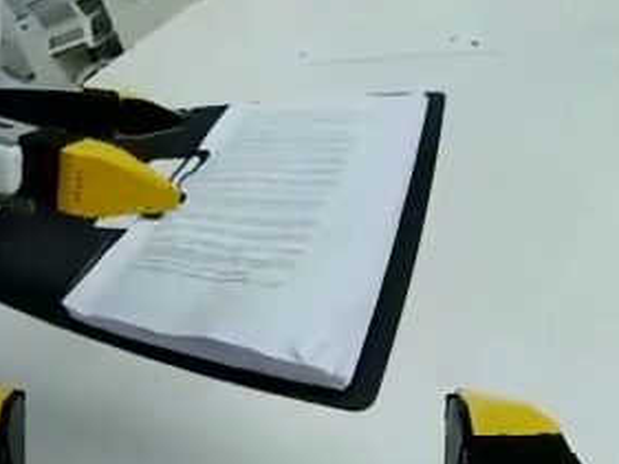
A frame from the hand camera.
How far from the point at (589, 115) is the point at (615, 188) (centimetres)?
Around 10.0 cm.
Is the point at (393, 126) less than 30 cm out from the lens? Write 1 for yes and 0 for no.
0
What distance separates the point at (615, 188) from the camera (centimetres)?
Around 28.6 cm.
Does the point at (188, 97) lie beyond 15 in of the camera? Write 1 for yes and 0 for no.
1
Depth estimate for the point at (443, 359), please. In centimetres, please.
Around 23.2 cm.
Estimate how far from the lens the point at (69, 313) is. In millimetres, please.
Around 311 mm.
